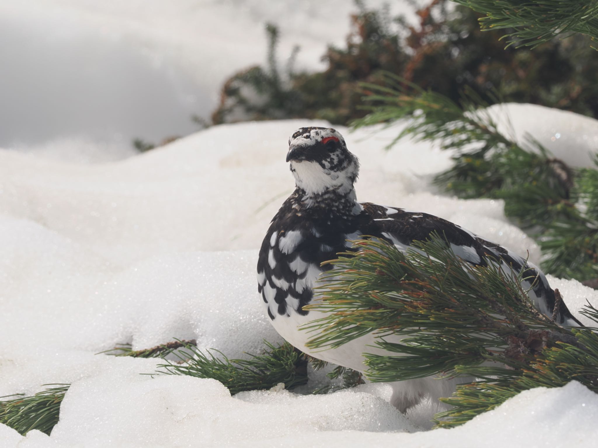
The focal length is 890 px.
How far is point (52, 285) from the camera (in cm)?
102.3
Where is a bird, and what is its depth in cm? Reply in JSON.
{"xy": [333, 234], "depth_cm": 70.7}
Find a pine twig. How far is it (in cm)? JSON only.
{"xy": [149, 351], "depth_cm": 85.2}
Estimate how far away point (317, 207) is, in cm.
72.4
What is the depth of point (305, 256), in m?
0.699
